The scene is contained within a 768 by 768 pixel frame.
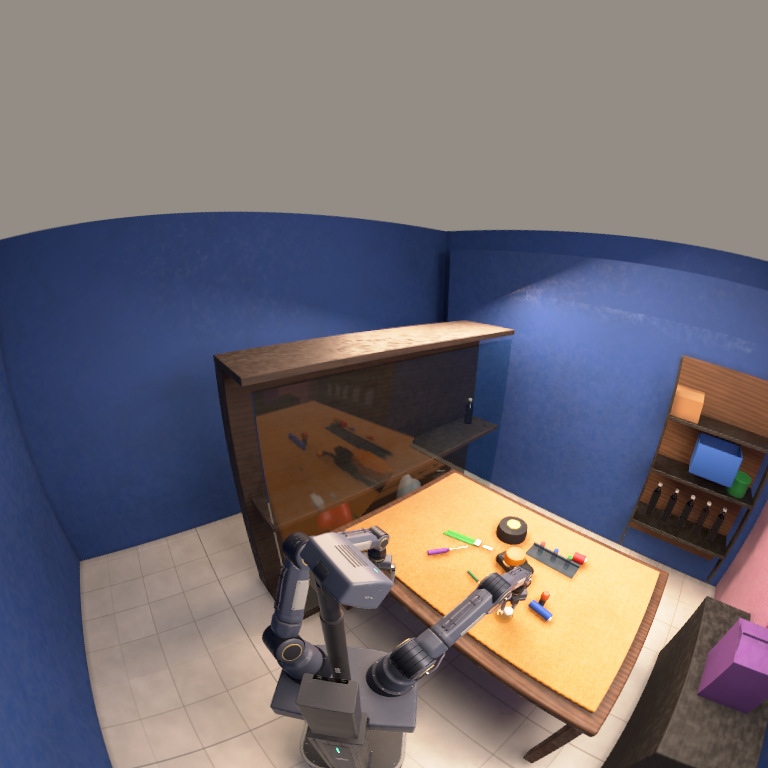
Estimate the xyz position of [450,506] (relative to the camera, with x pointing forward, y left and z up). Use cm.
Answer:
(204.0, -41.0, -75.6)

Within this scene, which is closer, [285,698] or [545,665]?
[285,698]

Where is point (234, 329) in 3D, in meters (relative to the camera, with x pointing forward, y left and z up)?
(2.523, 1.161, 0.423)

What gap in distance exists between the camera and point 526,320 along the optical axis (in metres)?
2.864

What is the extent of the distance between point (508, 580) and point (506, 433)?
2.420 metres

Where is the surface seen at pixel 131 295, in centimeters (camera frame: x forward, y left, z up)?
(193.0, 175.1, 61.4)

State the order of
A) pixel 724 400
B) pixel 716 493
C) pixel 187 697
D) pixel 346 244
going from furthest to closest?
pixel 346 244, pixel 724 400, pixel 716 493, pixel 187 697

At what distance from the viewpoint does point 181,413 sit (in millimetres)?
2391

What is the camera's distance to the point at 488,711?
1264 mm

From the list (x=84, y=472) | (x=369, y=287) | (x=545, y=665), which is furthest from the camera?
(x=369, y=287)

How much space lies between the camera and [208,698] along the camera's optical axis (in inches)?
48.43

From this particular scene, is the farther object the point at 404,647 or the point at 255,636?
the point at 255,636

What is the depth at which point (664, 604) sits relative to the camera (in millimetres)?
1684

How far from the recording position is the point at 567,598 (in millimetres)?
1283

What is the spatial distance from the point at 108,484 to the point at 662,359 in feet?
14.155

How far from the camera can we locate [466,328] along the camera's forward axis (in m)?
2.546

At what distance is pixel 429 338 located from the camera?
6.968 ft

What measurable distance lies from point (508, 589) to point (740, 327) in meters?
2.343

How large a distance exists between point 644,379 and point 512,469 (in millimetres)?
1594

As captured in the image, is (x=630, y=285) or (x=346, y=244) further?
(x=346, y=244)

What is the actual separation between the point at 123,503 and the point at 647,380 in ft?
13.841

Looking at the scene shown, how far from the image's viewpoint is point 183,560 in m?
2.260

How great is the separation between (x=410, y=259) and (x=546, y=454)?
2.367 m
